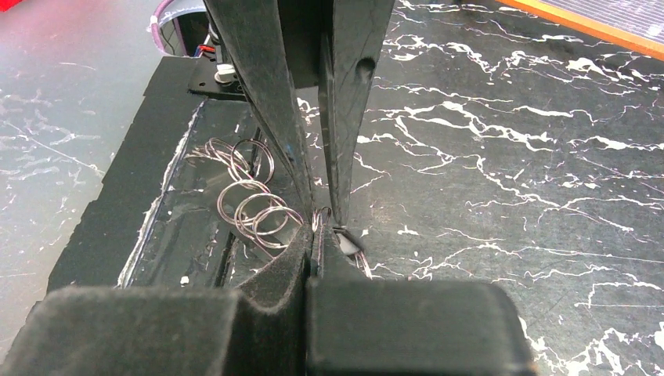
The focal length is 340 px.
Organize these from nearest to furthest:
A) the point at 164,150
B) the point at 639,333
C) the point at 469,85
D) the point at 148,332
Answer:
the point at 148,332
the point at 639,333
the point at 164,150
the point at 469,85

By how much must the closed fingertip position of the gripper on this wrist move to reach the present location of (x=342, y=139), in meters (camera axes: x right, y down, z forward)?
(0.012, -0.040, -0.005)

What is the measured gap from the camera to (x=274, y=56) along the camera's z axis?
118 millimetres

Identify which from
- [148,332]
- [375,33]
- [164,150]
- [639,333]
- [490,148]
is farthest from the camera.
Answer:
[490,148]

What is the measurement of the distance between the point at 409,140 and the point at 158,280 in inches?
9.65

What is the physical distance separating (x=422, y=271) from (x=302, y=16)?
0.661ft

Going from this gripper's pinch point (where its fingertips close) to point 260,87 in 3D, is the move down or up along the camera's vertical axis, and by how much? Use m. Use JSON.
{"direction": "up", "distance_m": 0.056}

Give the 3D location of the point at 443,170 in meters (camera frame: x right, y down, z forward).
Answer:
(0.101, -0.019, 0.310)

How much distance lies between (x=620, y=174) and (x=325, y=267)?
14.11 inches

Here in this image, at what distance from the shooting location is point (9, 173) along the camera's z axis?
0.286 meters

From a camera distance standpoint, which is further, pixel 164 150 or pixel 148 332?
pixel 164 150

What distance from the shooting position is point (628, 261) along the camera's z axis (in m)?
0.272

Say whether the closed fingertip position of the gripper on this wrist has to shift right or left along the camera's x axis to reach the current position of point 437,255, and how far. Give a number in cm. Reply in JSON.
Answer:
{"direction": "right", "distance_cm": 9.0}

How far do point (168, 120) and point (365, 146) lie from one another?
7.49 inches

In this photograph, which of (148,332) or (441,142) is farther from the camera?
(441,142)

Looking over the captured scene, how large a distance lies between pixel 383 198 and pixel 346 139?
15.3 centimetres

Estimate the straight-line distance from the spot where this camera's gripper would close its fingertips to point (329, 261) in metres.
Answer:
0.052

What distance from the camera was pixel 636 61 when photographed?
415 mm

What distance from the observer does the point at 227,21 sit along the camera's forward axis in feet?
0.346

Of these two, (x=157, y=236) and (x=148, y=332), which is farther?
(x=157, y=236)

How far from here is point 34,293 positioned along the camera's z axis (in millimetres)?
235

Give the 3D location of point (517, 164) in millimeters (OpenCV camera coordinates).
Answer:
(175, -25, 319)

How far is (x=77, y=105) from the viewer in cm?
33.1

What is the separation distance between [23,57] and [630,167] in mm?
637

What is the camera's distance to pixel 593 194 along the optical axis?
30.5cm

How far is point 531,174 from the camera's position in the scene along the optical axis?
0.313 metres

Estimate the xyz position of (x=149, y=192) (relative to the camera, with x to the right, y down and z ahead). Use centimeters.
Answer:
(-15.2, 0.1, 28.1)
